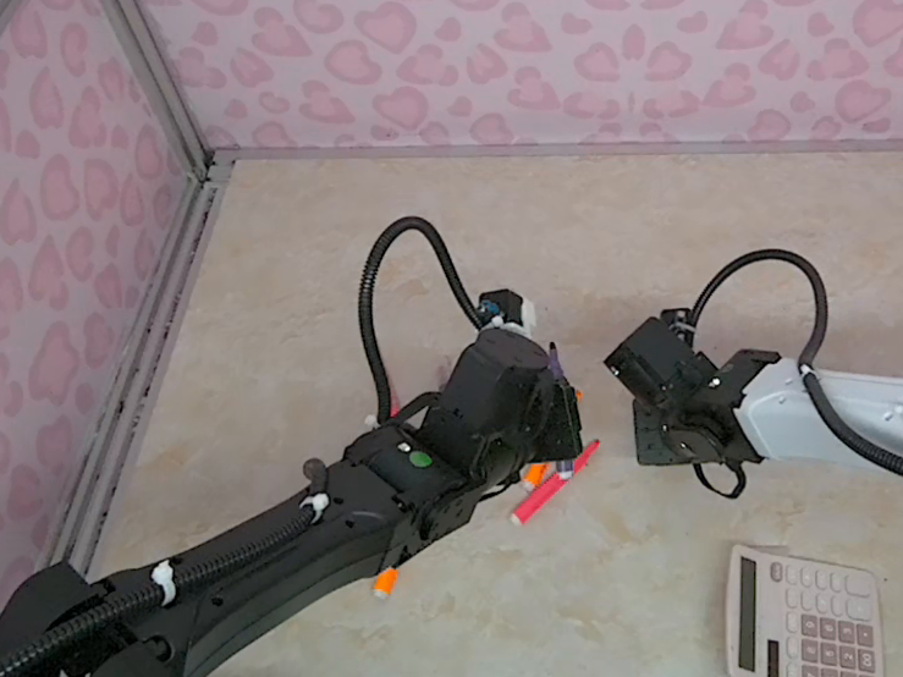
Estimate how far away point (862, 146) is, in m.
1.262
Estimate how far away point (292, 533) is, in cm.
52.5
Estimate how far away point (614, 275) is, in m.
1.105
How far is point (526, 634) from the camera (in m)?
0.841
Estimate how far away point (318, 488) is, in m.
0.567
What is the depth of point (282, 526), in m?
0.529
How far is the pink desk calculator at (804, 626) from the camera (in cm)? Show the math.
Opposite edges: (725, 612), (882, 640)
Physical size ≈ 14.7 cm
Size in pixels = √((882 - 725)² + (640 - 612)²) = 159 px
Focal length ≈ 910 px
Depth = focal length · physical size / size in pixels = 910 · 14.7 / 159 = 84.1 cm
